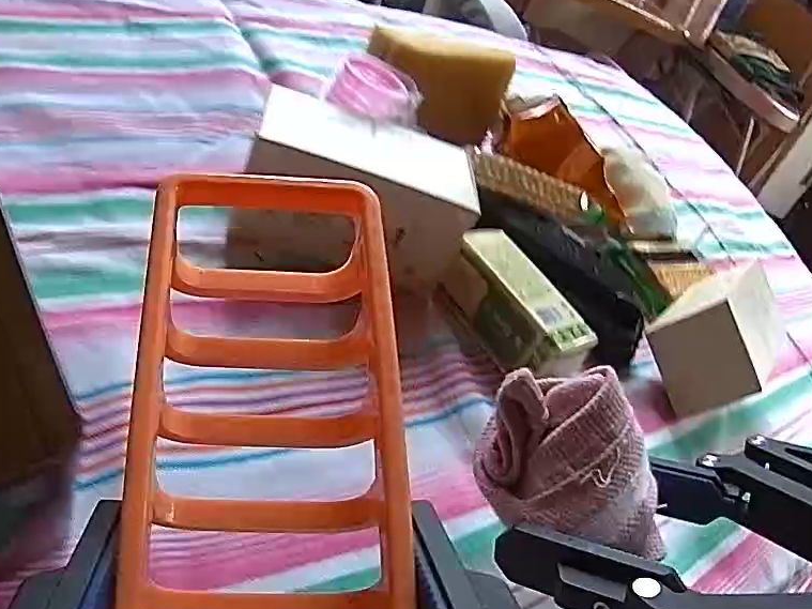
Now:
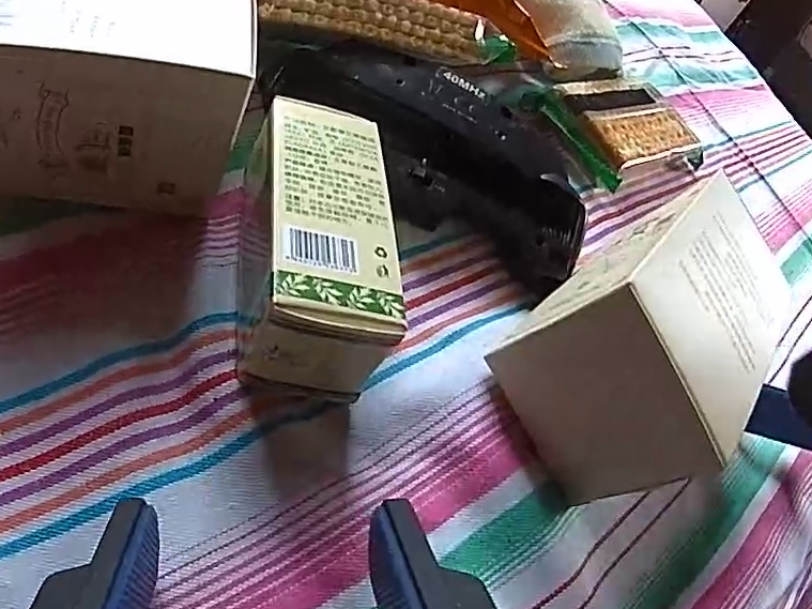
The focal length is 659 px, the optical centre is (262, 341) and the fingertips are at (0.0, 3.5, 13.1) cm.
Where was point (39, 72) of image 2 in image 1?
[360, 185]
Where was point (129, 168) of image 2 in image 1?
[394, 254]
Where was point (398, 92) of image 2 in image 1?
[536, 236]
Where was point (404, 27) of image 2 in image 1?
[540, 195]
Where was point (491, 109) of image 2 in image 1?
[590, 254]
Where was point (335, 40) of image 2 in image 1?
[500, 198]
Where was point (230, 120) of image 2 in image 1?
[459, 236]
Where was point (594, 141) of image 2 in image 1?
[653, 283]
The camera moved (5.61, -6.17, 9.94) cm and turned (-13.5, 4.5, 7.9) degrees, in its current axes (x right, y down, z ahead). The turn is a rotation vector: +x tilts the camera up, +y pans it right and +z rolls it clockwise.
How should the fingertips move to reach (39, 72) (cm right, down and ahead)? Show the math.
Same point in image 1: (360, 185)
Lens distortion: too large to triangulate
Depth ~ 13.0 cm
Right of the camera ~ -4.9 cm
Down from the camera ~ -5.9 cm
Offset = (right, down, depth) - fingertips = (-4.9, -5.9, 13.0) - (0.0, 3.5, 13.1) = (-4.9, -9.4, -0.1) cm
If I closed now, would that point be between the fingertips? no
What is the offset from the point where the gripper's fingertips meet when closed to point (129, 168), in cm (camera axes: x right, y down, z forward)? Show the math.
Same point in image 1: (394, 254)
Lens distortion: small
Corrected for the turn = (394, 254) rotated by (13.5, -4.5, -7.9) degrees = (323, 75)
Shift in x = 323 - 129 = 194 px
Pixels from centre = 323 - 262 = 61 px
Depth = (focal length * move right - pixels from centre * move ahead) / shift = (659 * 5.61 - 61 * 9.94) / 194 = (3696.99 - 606.34) / 194 = 3090.65 / 194 = 15.9 cm
Right of the camera ~ -3.3 cm
Down from the camera ~ -4.3 cm
Offset = (right, down, depth) - fingertips = (-3.3, -4.3, 15.9) - (0.0, 3.5, 13.1) = (-3.3, -7.8, 2.8) cm
If I closed now, would that point be between the fingertips? no
